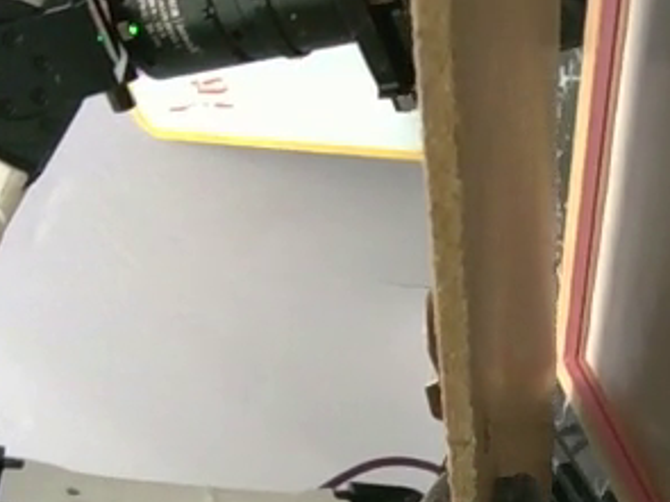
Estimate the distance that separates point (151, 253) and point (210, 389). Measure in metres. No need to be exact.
roughly 0.13 m

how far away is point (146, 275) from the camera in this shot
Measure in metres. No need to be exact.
roughly 0.86 m

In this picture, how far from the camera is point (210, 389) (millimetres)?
roughly 907 mm

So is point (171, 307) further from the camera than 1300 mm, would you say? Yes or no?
no

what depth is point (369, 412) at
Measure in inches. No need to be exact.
roughly 37 in

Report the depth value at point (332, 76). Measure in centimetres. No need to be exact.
roughly 72 cm

